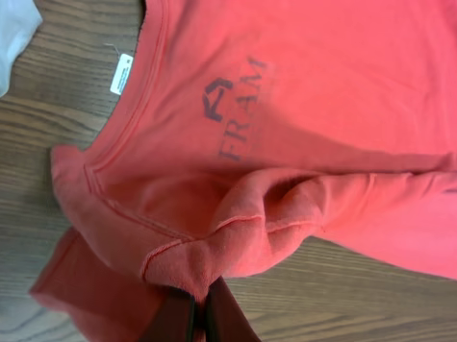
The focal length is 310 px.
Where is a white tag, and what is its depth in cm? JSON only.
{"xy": [124, 66], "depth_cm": 25.2}
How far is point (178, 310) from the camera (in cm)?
6.7
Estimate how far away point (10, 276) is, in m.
0.242
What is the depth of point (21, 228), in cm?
24.1
